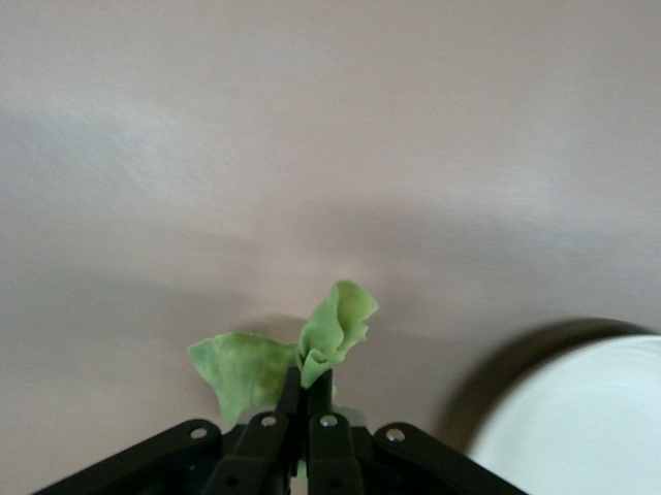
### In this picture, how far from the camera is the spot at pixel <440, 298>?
0.235 metres

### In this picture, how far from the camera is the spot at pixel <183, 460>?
0.102 metres

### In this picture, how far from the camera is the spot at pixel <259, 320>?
0.230 metres

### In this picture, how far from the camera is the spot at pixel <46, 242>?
0.216 metres

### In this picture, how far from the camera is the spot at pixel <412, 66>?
0.213 metres

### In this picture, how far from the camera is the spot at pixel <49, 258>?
0.217 metres

